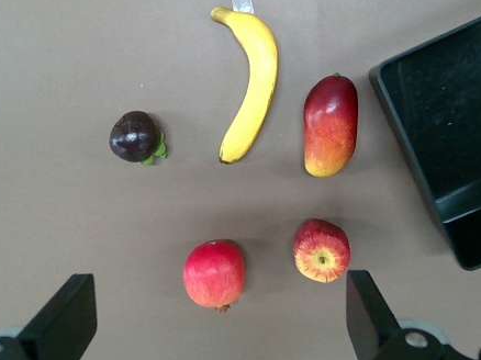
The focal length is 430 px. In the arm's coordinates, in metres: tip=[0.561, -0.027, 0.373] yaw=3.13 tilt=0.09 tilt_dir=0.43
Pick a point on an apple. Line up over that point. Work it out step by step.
Apple: at (320, 250)
Where the gripper would land: (268, 131)
Error right in the picture ≈ 0.062 m
Error up in the picture ≈ -0.131 m
Picture right, in the arm's axes = (cos(yaw), sin(yaw)) = (cos(3.13), sin(3.13)) = (-1.000, 0.012)
Picture up, in the arm's axes = (-sin(yaw), cos(yaw)) = (-0.012, -1.000)
Move = error right · picture right + error up · picture up = 0.062 · (-1.000, 0.012) + (-0.131) · (-0.012, -1.000) = (-0.060, 0.132) m
Goal = tip + move = (0.561, -0.027) + (-0.060, 0.132) = (0.501, 0.105) m
Distance to move = √((-0.060)² + 0.132²) = 0.145 m
Lined up already (within 0.02 m)? 0.145 ≥ 0.02, so no
